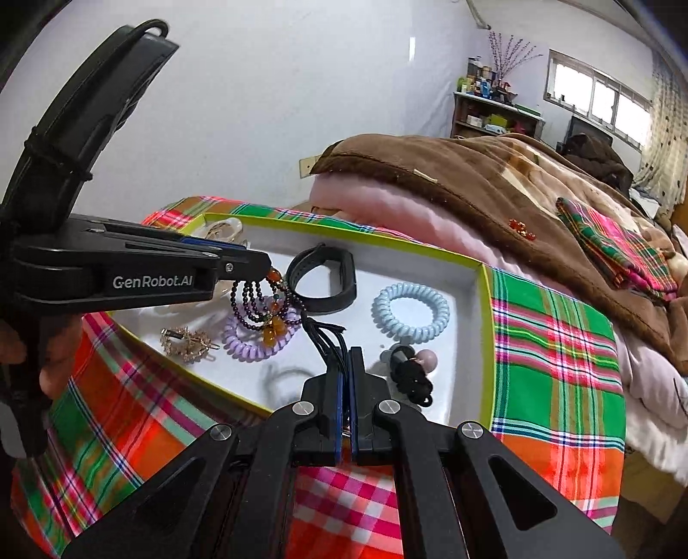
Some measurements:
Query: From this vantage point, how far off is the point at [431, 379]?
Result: ~155 mm.
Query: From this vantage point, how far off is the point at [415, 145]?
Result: ~430 mm.
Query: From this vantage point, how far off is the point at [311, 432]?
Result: ~73 mm.
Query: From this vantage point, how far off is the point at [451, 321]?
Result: ~187 mm.
